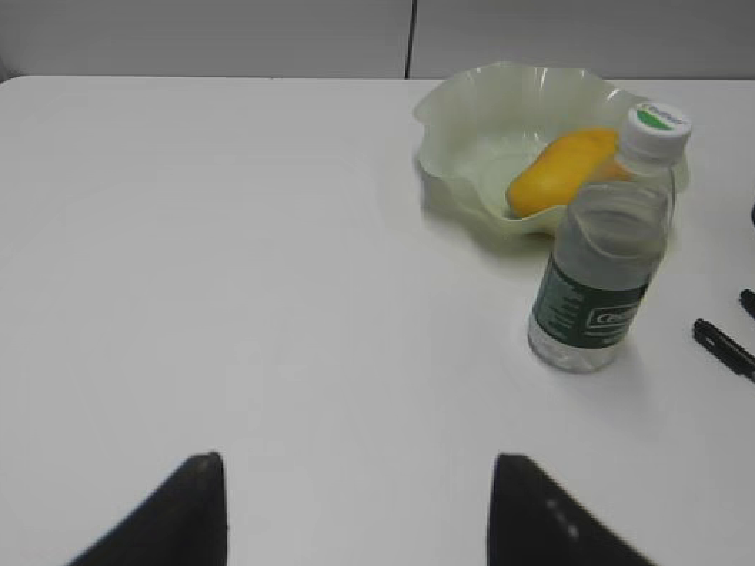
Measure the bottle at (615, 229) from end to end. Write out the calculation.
Physical size ≈ 16.8 cm
Edges: (558, 367), (667, 105)
Apparent size = √((667 - 558)² + (367 - 105)²) = 284 px
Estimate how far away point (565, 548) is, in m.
0.087
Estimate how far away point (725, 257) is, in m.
0.533
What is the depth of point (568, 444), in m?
0.413
